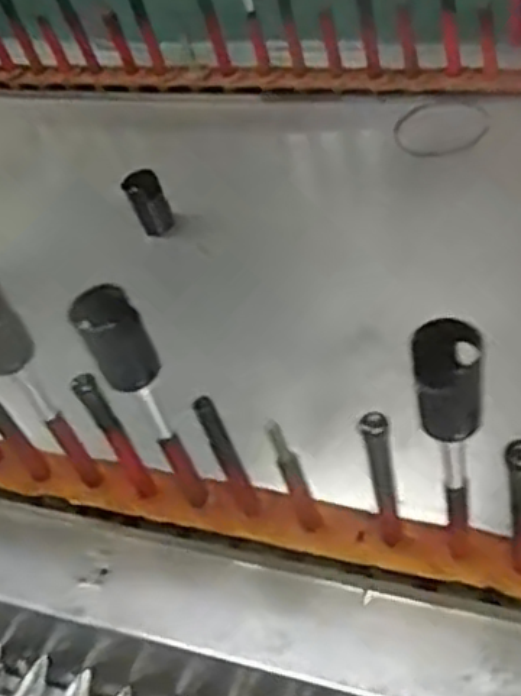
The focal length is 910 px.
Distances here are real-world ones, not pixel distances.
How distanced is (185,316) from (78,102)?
0.479 metres

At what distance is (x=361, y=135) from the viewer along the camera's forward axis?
43.95 inches

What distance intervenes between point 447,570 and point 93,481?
316mm

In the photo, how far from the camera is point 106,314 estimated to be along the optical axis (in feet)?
2.015

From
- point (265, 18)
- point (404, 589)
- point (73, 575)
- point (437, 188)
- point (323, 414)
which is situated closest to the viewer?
point (404, 589)

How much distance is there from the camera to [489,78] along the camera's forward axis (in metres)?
1.092

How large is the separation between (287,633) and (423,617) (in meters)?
0.107

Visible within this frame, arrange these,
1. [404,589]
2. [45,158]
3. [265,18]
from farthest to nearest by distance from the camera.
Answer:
[45,158] > [265,18] > [404,589]

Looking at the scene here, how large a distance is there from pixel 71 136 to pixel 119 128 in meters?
0.068

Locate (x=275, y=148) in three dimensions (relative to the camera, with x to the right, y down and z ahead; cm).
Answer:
(2.1, -25.6, 117.9)

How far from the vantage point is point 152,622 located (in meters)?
0.734

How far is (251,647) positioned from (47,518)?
22.7 centimetres

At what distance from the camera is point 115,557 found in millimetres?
765

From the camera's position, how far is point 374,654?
2.177 ft

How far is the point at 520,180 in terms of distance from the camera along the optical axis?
0.988 metres

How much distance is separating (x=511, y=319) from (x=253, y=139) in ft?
1.365

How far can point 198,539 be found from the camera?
2.524 feet

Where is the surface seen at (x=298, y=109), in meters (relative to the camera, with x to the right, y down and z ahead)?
(0.051, -0.308, 1.185)

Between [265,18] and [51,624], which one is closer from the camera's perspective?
[51,624]

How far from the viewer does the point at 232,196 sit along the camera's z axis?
1187mm

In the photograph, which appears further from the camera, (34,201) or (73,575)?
(34,201)

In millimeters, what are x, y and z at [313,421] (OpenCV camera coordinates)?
(52, 72, 881)

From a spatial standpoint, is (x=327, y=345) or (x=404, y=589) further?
(x=327, y=345)
